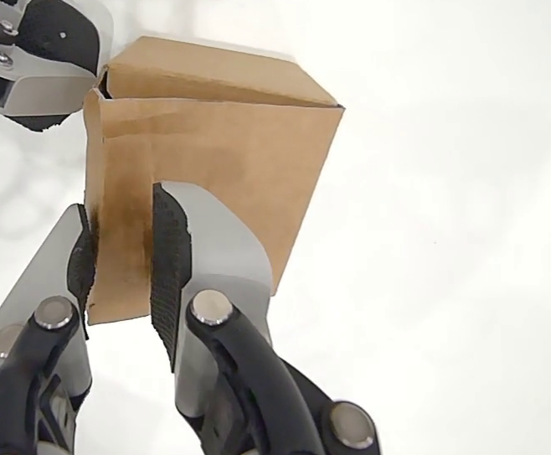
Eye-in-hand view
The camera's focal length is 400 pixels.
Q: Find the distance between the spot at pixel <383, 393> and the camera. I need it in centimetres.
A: 33.5 cm.
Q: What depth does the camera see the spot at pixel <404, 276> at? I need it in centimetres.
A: 28.0 cm.
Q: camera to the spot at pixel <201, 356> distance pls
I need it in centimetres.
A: 8.1 cm.
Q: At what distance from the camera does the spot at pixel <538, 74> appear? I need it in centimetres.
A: 22.3 cm.
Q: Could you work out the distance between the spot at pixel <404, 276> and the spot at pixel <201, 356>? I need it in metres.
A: 0.220 m.
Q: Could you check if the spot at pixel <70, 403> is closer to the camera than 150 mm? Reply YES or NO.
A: YES.
